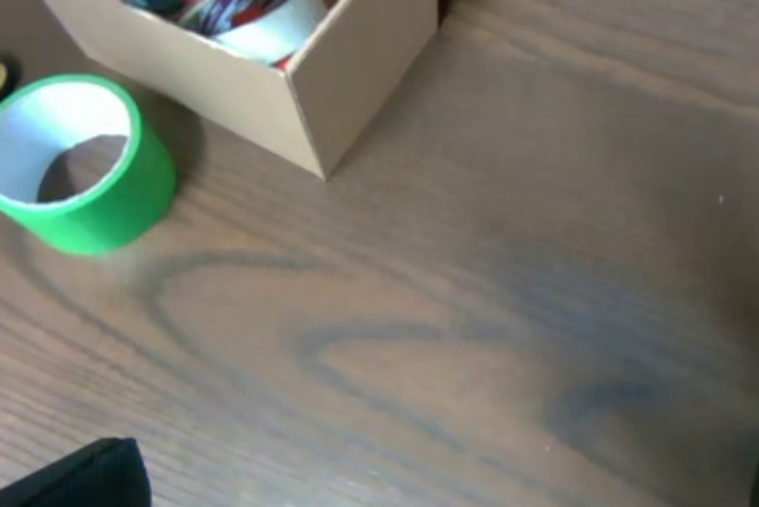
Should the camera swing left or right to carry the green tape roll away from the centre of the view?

right

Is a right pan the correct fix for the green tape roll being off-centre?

no

